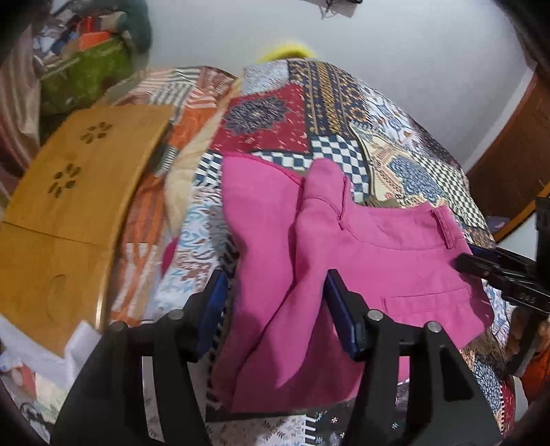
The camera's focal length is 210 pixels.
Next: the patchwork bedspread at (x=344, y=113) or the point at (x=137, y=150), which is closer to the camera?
point at (x=137, y=150)
